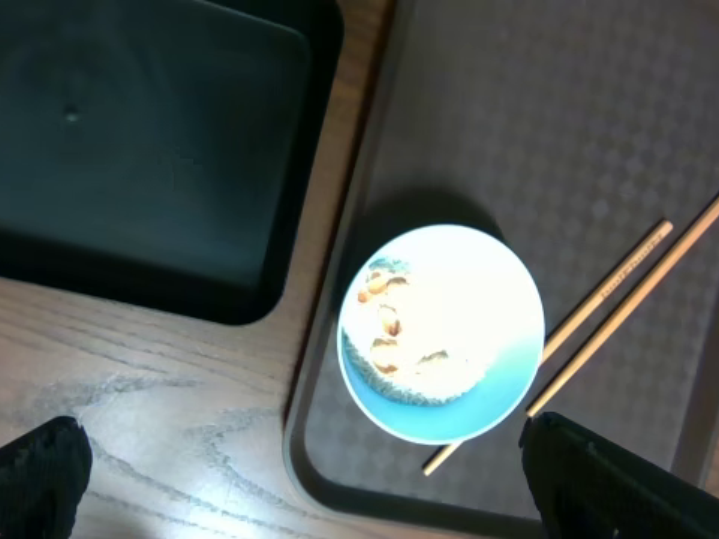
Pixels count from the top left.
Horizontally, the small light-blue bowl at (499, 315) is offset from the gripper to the right.
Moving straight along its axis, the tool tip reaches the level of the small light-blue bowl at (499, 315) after 18.1 centimetres.
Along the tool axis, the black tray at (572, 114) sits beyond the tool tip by 26.5 centimetres.
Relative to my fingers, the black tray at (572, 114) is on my right.
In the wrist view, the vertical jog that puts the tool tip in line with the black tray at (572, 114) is 2.4 centimetres up.
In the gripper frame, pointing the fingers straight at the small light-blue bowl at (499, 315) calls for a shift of 12.0 centimetres right and 8.1 centimetres down.
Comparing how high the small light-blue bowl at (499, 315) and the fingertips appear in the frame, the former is higher.
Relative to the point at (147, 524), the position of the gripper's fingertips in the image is higher.
